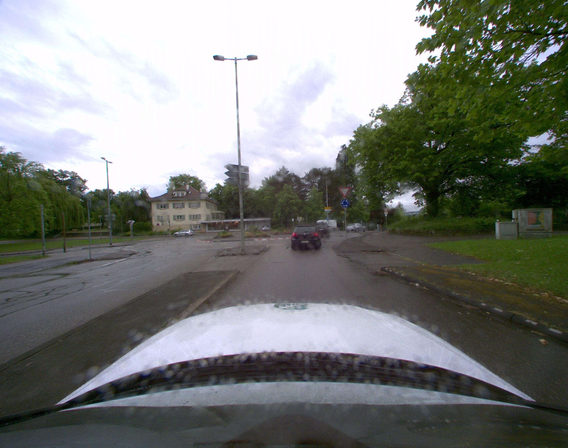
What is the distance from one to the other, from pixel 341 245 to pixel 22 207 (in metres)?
48.0

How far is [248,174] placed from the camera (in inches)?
465

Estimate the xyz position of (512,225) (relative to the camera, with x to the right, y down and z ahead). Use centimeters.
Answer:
(1106, 14, 1049)

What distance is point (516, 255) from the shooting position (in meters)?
7.06

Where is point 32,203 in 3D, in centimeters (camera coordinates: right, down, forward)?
(-4032, -292, 3358)

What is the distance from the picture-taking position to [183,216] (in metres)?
55.9

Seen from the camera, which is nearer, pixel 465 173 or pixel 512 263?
pixel 512 263

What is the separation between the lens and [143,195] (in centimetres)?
5710

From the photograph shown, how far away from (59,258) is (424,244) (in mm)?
21428

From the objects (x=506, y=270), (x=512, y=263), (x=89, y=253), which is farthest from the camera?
(x=89, y=253)

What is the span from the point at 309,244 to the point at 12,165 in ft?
156

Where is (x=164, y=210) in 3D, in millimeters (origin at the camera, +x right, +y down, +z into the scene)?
(-32203, -3082, 55501)

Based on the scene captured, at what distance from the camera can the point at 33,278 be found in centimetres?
809

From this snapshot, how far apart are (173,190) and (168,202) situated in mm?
3467

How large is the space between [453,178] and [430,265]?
20.8 metres

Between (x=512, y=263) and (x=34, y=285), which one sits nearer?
(x=512, y=263)

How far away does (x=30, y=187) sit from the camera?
114 feet

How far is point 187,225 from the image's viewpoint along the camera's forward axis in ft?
184

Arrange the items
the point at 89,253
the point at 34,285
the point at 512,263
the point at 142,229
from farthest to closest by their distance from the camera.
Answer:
the point at 142,229, the point at 89,253, the point at 34,285, the point at 512,263

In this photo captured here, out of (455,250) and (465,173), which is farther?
(465,173)

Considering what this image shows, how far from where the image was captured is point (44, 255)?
1421 centimetres

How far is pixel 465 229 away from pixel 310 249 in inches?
453

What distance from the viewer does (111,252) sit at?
604 inches
